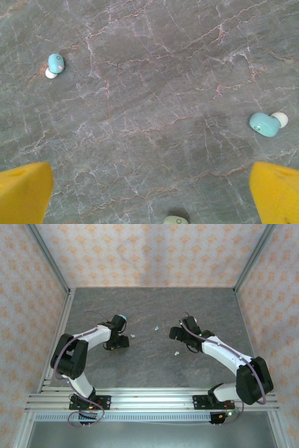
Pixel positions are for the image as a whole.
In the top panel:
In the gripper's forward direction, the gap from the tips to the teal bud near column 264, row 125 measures 3 inches.
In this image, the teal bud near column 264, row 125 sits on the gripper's right.
